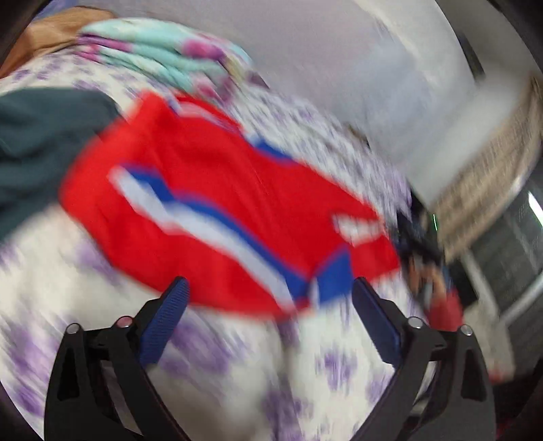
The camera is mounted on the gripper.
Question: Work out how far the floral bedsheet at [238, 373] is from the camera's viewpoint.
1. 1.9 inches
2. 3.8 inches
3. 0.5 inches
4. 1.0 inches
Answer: 2

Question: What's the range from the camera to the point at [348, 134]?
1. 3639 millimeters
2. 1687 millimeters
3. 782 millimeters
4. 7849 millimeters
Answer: 3

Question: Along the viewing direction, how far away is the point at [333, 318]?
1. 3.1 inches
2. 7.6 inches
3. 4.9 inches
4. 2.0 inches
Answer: 2

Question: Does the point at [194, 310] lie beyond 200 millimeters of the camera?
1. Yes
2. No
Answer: 2

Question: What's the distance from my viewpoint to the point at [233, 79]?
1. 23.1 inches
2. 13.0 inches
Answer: 2

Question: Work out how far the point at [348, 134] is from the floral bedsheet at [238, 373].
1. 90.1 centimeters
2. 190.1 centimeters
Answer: 1

